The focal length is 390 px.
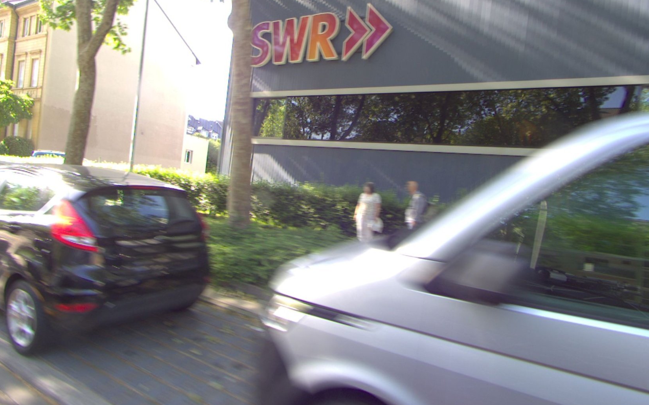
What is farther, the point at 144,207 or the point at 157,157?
the point at 157,157

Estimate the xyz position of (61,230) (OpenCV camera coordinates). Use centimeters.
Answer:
(-200, 21, 287)

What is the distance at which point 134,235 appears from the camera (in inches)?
119

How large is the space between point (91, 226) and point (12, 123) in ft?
95.6

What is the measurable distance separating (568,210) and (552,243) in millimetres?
123

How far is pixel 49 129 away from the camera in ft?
85.3

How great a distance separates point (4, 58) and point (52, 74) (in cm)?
542

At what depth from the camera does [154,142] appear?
33501 millimetres

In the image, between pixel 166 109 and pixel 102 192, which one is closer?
pixel 102 192

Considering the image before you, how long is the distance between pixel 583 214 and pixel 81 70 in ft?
34.6

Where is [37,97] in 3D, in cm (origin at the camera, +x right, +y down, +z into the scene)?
(-1970, -694, 2585)

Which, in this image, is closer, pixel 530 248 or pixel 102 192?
pixel 530 248

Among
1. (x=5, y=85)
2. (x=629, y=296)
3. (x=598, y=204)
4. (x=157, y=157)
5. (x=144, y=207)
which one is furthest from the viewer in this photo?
(x=157, y=157)

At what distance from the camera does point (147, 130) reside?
3275cm

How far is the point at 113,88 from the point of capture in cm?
2984

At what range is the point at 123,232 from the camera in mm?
2966

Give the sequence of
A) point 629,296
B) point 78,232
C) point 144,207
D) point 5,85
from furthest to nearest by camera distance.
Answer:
point 5,85 → point 144,207 → point 78,232 → point 629,296

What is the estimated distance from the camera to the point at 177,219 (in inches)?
142

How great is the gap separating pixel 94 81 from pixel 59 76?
22124 mm

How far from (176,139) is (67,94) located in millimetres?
9981

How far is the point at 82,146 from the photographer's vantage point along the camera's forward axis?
9.14m

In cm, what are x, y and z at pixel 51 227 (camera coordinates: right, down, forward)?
(-209, 19, 287)

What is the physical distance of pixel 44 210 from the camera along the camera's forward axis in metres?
3.03
